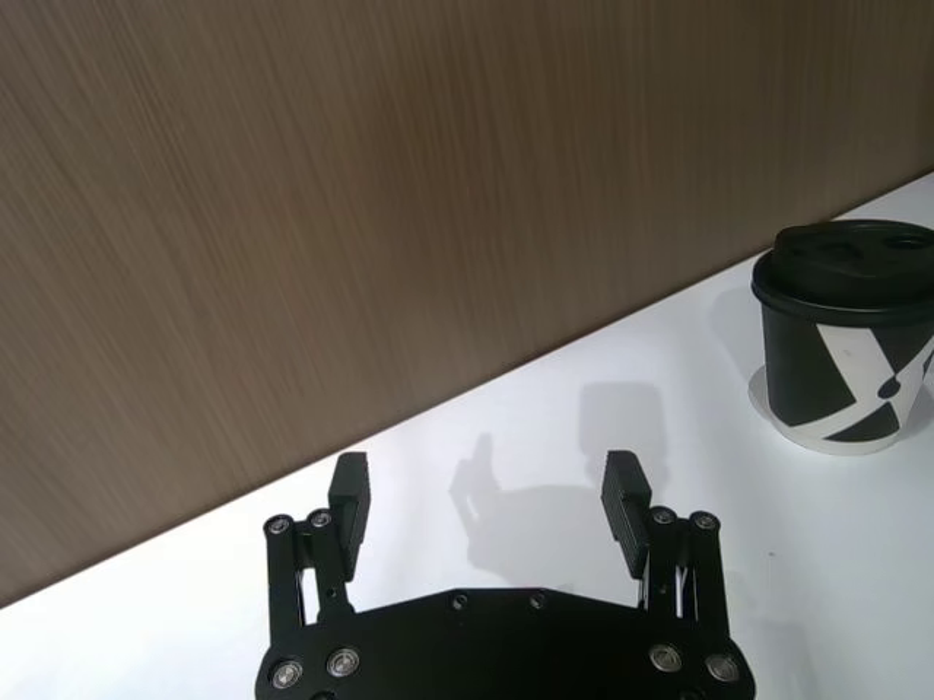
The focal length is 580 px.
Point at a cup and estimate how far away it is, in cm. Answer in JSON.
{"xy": [844, 288], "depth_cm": 24.8}
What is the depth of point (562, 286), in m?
0.44
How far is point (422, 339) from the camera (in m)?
0.40
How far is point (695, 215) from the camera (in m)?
0.47
